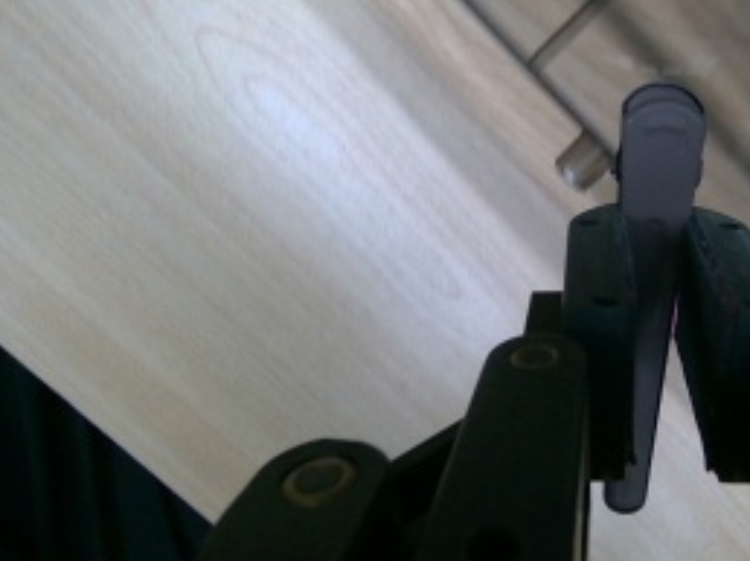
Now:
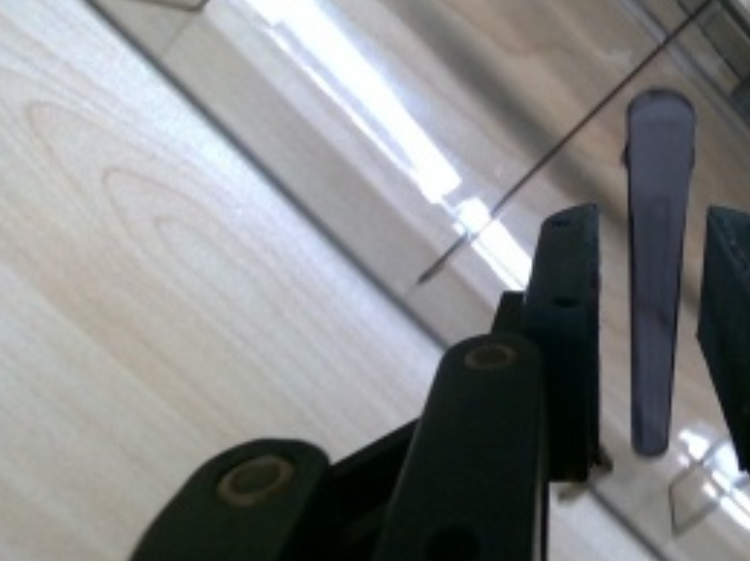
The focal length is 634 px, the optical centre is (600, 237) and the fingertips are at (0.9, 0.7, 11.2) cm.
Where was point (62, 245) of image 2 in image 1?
[157, 102]
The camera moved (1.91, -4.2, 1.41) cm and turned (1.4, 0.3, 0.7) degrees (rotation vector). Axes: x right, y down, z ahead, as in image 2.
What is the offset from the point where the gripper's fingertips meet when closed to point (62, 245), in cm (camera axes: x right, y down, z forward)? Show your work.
In image 1: (157, 102)
Lens distortion: small
Without the rotation = (157, 102) rotated by (-1.4, -0.3, -0.7) degrees = (153, 123)
Parallax in y = 123 − 245 = -122 px
Pixels from centre = 123 − 237 = -114 px
Depth = (focal length × move down − pixels from centre × move ahead) / parallax = (634 × (-4.2) − (-114) × 1.41) / (-122) = (-2662.8 − (-160.74)) / (-122) = -2502.06 / (-122) = 20.5 cm
Right of the camera ≈ -17.6 cm
Down from the camera ≈ 0.3 cm
From the fingertips = (right, down, depth) − fingertips = (-17.6, 0.3, 20.5) − (0.9, 0.7, 11.2) = (-18.5, -0.4, 9.3) cm
Between the fingers? no
